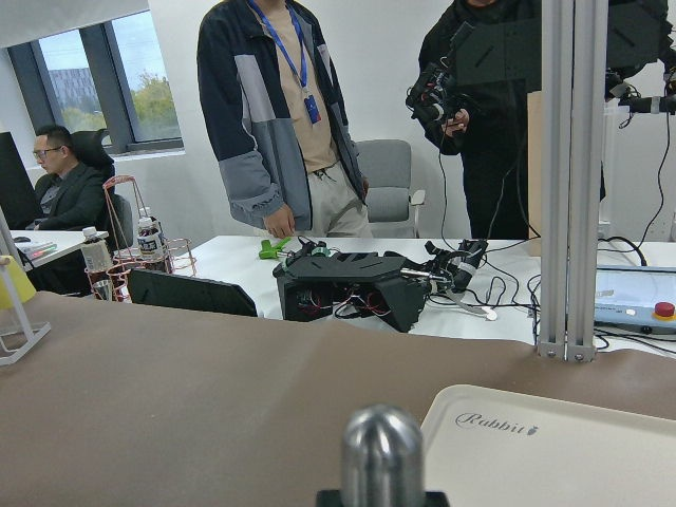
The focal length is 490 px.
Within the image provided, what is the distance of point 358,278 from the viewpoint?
3.069 feet

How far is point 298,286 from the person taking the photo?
1.003 meters

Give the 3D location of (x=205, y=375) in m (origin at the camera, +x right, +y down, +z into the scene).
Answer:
(-0.201, 0.186, 0.735)

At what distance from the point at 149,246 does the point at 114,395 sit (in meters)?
0.600

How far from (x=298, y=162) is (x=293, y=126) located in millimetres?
116

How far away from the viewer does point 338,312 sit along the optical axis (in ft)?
3.525

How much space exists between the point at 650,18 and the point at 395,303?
766mm

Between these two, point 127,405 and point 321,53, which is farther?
point 321,53

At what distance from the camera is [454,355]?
68.8 cm

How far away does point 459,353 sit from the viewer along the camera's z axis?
0.692 metres

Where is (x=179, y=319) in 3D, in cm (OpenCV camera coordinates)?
(-30.5, 12.8, 92.9)

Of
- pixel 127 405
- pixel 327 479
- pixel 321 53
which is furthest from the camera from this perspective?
pixel 321 53

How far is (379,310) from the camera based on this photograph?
1003 mm

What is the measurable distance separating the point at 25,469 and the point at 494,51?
3.749ft

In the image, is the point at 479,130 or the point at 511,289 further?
the point at 479,130

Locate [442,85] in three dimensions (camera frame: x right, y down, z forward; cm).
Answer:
(26.3, -42.8, 125.1)

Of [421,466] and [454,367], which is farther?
[454,367]

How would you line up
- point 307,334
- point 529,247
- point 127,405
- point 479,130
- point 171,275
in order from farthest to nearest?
point 479,130, point 529,247, point 171,275, point 307,334, point 127,405

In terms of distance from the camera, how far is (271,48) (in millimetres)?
1502

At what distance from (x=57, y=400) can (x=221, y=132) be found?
1000mm

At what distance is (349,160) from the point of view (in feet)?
5.734

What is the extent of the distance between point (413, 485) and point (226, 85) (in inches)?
59.58

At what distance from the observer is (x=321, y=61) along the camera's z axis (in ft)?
5.256
